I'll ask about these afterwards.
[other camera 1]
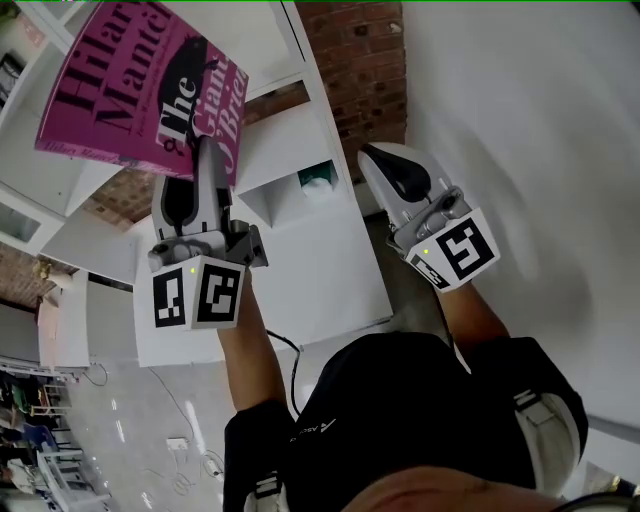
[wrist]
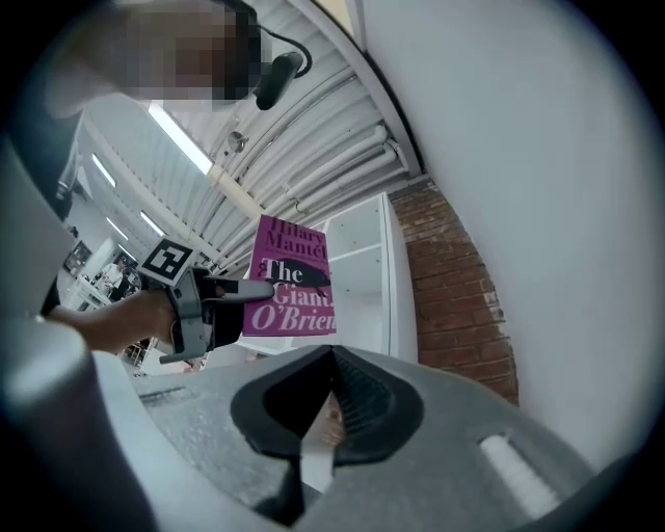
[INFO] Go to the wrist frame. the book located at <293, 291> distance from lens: 0.27 meters
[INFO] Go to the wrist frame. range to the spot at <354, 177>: 1.15 meters
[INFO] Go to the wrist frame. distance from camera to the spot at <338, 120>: 1.14 meters
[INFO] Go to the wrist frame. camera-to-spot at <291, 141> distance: 1.34 meters
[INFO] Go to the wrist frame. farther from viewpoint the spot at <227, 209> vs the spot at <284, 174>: The spot at <227, 209>
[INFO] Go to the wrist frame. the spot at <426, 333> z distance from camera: 0.49 meters
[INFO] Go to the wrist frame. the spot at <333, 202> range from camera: 1.42 meters
